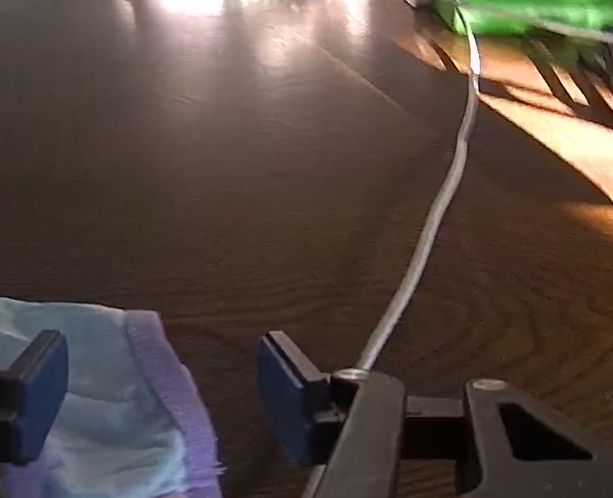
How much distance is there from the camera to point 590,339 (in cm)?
19.5

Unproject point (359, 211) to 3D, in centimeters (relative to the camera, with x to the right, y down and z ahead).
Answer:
(2.1, -1.4, 24.6)

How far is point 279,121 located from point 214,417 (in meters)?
0.173

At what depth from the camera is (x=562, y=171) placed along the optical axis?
0.269 metres

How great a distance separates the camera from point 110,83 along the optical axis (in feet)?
1.110

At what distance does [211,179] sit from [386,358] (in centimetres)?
11.6

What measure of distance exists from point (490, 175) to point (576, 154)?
0.054 meters

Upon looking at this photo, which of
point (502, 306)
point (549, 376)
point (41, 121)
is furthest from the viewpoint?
point (41, 121)

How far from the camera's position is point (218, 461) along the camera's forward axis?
153 millimetres

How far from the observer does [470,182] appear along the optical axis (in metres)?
0.263

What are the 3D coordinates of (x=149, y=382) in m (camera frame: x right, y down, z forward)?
(-0.042, 0.037, 0.163)

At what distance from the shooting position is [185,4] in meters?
0.444

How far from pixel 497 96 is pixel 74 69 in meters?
0.253

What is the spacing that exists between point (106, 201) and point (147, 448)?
13.4cm

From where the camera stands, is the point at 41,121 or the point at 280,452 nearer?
the point at 280,452

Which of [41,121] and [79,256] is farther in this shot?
[41,121]

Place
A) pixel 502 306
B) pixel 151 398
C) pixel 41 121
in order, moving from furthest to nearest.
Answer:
pixel 41 121
pixel 502 306
pixel 151 398

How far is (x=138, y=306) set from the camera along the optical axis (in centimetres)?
20.5

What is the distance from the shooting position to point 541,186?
26.1 centimetres

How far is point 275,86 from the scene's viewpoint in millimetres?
330

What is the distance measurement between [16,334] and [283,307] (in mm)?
87

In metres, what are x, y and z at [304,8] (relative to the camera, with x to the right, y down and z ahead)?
(0.003, -0.171, 0.426)

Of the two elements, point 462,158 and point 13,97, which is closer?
point 462,158
